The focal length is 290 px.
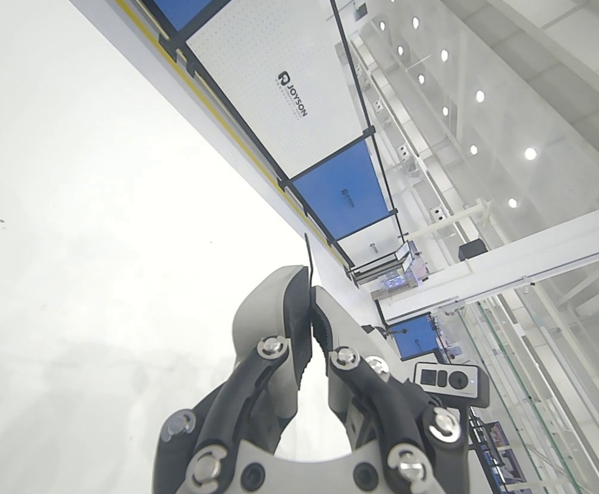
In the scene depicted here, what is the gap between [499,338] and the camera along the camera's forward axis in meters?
4.280

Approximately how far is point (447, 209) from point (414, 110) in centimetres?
218.8

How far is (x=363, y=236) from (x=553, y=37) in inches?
123.09

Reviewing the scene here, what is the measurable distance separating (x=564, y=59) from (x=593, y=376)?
4.163m

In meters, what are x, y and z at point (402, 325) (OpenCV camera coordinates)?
(1.611, 1.234, 3.930)

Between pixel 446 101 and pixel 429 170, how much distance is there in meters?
1.173

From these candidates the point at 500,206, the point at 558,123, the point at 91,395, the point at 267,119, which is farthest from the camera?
the point at 500,206

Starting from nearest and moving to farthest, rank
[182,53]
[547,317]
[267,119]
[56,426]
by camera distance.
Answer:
1. [56,426]
2. [182,53]
3. [267,119]
4. [547,317]

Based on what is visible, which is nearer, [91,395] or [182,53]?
[91,395]

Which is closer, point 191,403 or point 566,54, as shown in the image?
point 191,403

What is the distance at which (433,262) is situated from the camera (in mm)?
4529

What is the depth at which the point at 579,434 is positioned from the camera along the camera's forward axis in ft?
11.214

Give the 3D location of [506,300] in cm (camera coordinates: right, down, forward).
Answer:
(360.1, 92.5, 437.1)

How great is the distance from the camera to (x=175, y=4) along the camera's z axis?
185.4cm

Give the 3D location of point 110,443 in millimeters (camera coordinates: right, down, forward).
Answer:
(-123, 127, 159)

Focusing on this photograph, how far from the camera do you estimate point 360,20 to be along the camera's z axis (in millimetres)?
5904

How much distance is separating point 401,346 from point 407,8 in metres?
6.309

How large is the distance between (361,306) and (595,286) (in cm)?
319.6

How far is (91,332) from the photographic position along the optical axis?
0.186m

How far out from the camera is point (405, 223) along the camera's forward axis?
489.3cm

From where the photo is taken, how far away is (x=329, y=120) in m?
2.486

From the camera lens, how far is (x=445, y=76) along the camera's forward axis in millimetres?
5106

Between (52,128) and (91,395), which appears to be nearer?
(91,395)
